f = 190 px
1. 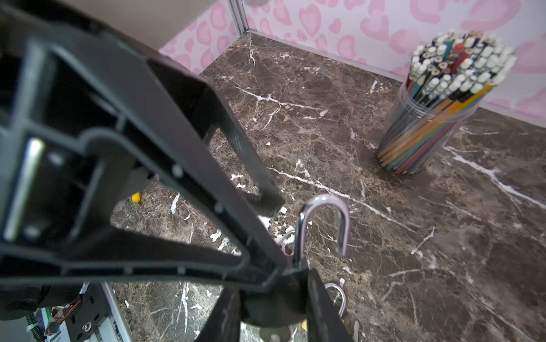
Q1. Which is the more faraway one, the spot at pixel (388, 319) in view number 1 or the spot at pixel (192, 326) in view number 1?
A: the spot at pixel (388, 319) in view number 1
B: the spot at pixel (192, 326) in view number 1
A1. B

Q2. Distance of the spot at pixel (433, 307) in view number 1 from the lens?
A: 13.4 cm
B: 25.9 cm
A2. B

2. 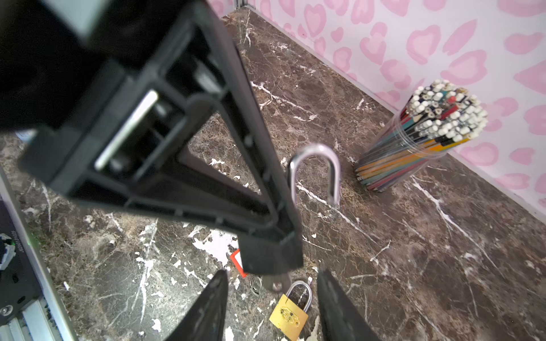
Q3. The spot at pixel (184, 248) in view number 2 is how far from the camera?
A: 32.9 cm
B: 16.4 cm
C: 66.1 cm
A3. A

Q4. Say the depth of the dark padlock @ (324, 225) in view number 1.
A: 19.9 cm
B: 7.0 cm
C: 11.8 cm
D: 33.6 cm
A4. D

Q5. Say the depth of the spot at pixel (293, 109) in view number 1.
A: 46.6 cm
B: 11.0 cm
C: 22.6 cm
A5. A

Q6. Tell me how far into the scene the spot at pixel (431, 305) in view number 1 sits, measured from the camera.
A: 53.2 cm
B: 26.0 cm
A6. B

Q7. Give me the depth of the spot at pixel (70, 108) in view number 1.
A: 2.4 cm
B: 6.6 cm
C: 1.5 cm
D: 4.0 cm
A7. D

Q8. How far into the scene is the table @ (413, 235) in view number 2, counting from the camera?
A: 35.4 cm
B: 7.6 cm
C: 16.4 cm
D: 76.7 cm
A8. A

